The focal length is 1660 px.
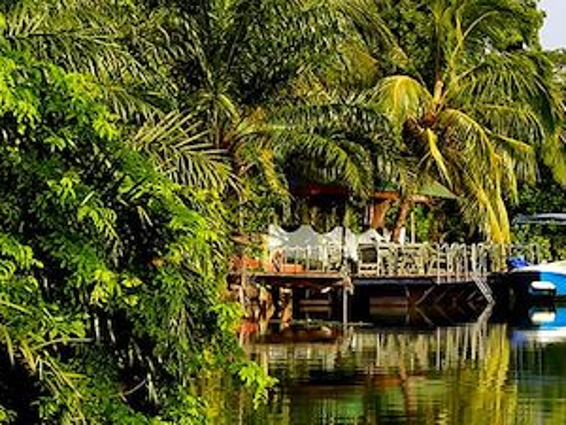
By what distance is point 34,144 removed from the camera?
47.8ft

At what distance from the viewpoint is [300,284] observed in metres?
37.1

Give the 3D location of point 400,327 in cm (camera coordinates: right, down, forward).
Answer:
(249, 243, 3490)

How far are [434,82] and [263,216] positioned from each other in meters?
11.1

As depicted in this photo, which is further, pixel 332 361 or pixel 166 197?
pixel 332 361

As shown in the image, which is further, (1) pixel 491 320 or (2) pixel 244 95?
(1) pixel 491 320

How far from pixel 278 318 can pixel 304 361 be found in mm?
9751

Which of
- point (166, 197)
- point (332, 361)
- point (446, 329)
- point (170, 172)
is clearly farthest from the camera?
point (446, 329)

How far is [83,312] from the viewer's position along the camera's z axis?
48.1 feet

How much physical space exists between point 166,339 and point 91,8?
7384 millimetres

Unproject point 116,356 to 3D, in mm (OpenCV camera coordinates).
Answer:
(-1531, 1317, 15322)

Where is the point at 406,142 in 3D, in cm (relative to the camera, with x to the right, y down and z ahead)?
(315, -178, 4204)

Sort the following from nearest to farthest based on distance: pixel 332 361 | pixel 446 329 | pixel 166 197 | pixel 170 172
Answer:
pixel 166 197 → pixel 170 172 → pixel 332 361 → pixel 446 329

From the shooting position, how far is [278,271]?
3660cm

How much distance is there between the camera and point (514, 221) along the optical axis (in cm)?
4952

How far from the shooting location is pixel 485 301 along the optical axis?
42.0 meters

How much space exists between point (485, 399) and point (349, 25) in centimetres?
1567

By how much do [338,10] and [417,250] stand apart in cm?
972

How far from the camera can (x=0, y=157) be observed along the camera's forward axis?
14434 mm

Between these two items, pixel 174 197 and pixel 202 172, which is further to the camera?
pixel 202 172

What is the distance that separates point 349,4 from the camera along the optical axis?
37628 millimetres

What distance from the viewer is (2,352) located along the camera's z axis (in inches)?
580

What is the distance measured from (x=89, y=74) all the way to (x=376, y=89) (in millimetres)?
22713
